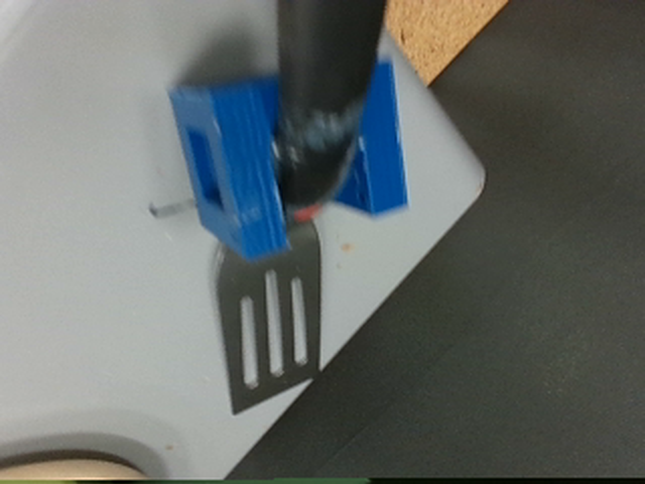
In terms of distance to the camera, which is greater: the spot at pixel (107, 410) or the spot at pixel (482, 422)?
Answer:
The spot at pixel (482, 422).
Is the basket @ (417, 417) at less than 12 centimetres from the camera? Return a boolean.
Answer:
Not visible.
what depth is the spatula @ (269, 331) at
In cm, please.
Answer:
24.5 centimetres.
